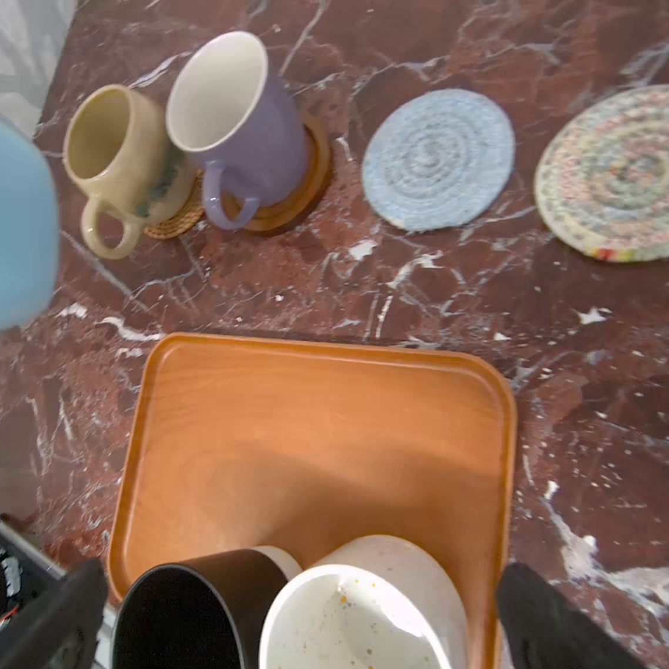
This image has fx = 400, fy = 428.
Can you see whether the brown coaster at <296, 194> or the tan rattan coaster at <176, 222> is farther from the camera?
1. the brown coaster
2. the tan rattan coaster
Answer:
2
